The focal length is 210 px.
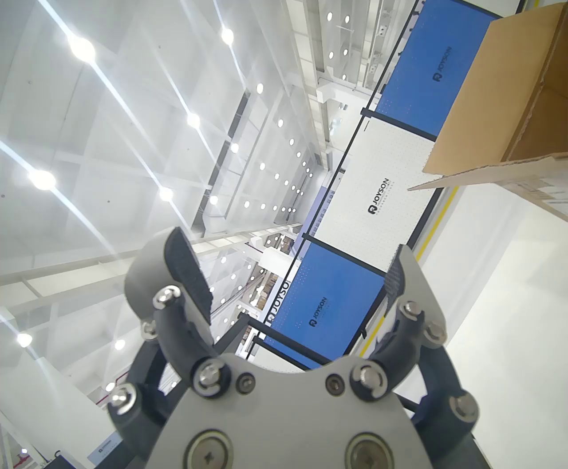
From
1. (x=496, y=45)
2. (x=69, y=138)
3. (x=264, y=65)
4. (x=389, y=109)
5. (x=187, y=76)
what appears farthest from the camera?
(x=264, y=65)

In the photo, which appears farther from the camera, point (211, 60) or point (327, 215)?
point (211, 60)

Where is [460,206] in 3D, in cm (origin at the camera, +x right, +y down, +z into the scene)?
(149.8, -25.0, 181.8)

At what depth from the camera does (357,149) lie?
2.210 metres

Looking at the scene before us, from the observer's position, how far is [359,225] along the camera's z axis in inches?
89.83

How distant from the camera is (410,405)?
0.557 meters

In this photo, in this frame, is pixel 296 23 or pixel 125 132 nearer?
pixel 125 132

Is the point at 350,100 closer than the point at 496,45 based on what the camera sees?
No

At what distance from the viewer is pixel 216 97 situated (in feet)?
26.987

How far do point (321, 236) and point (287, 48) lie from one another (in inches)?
451.64

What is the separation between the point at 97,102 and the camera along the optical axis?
16.694 ft

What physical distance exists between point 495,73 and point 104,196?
8.902 meters

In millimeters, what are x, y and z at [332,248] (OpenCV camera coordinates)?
(462, 157, 2343)

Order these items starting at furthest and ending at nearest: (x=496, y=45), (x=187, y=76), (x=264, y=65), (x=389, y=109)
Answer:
(x=264, y=65) → (x=187, y=76) → (x=389, y=109) → (x=496, y=45)

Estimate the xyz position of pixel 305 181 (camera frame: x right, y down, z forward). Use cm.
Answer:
(101.9, -353.1, 1408.9)

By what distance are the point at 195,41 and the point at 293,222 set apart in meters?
10.224

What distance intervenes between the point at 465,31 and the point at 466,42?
0.419 ft

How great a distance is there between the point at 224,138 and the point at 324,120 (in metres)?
6.550

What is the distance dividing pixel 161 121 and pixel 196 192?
11.735 feet

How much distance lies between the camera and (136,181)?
285.49 inches

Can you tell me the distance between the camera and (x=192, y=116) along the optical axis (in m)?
7.729

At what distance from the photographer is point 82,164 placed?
5520 mm

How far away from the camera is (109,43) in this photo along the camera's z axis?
4575 mm
